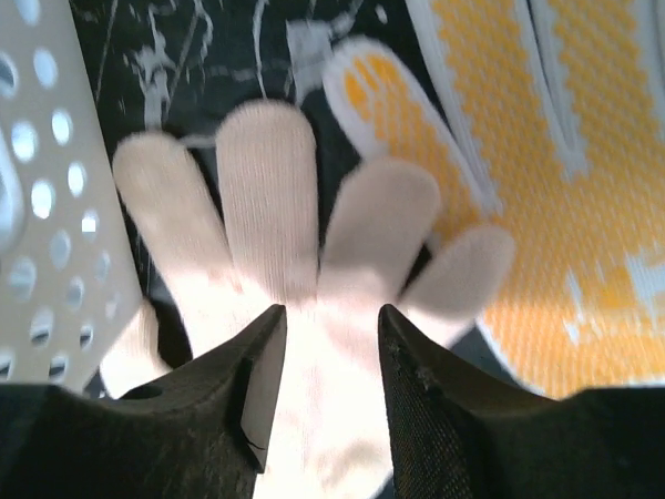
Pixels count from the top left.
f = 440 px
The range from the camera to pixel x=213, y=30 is 13 cm.
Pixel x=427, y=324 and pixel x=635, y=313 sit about 7 cm from each other.
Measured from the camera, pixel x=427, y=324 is 16 cm away.
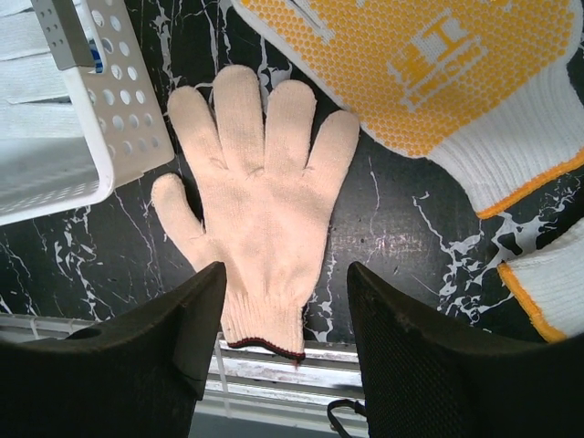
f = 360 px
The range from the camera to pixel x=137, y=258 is 31 cm.
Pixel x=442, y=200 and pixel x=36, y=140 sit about 31 cm from each other.
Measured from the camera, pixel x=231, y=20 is 22 cm away.
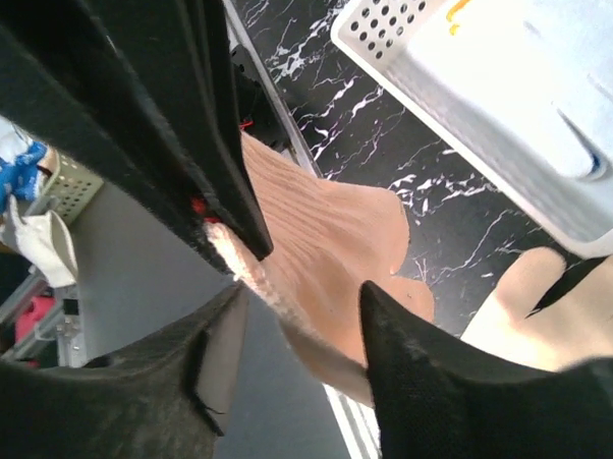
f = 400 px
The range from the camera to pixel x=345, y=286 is 15 cm.
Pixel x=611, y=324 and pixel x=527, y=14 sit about 25 cm from each other.
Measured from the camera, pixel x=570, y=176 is 29 cm away.
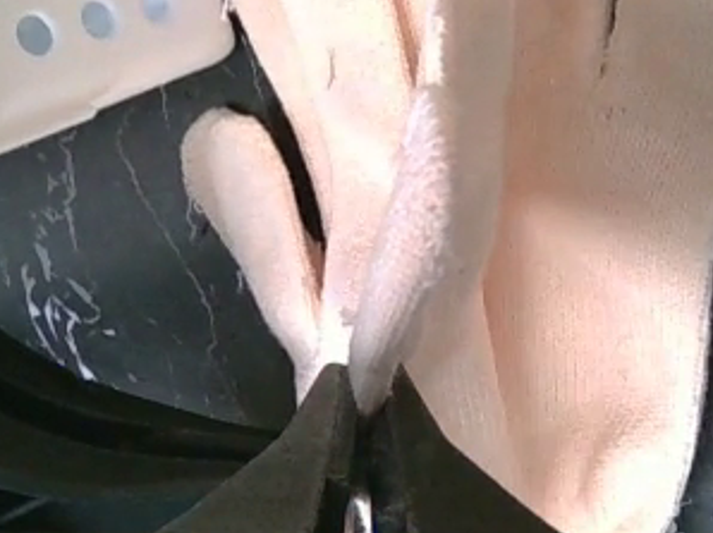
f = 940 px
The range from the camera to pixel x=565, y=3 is 16 cm.
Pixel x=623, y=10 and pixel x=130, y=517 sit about 15 cm from each other.
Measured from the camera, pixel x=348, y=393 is 13 cm away.
